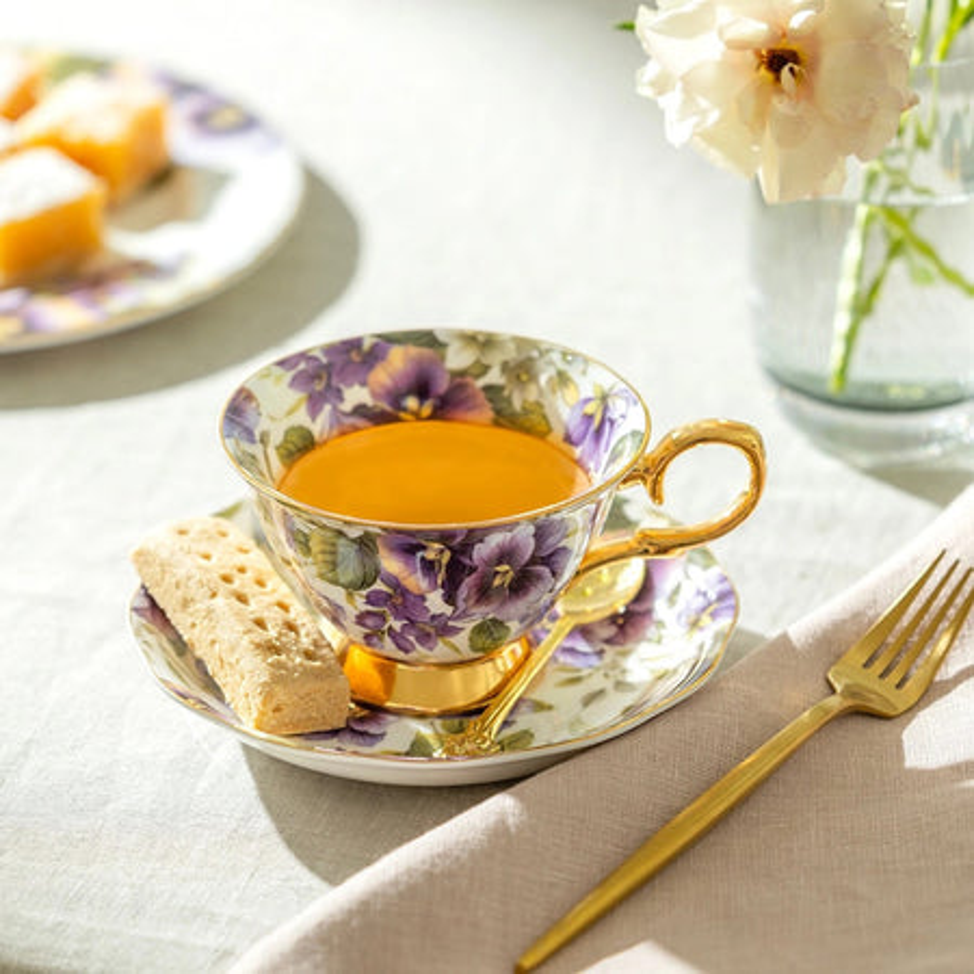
Prompt: how wide would u say the teacup @ x=472, y=563 is
Response: approx. 9 centimeters

Prompt: Estimate the actual length of the floral saucer @ x=550, y=708.
Response: approx. 13 centimeters

